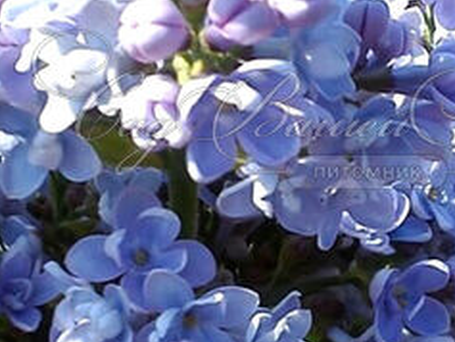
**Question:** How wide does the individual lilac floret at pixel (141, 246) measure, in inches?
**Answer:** Around 0.8 inches across.

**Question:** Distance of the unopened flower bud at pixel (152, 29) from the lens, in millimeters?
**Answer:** Estimated at 315 millimeters.

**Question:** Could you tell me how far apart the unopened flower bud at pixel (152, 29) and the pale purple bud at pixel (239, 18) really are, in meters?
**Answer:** The distance is about 0.012 meters.

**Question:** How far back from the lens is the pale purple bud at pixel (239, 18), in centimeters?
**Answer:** 31.7 centimeters, roughly.

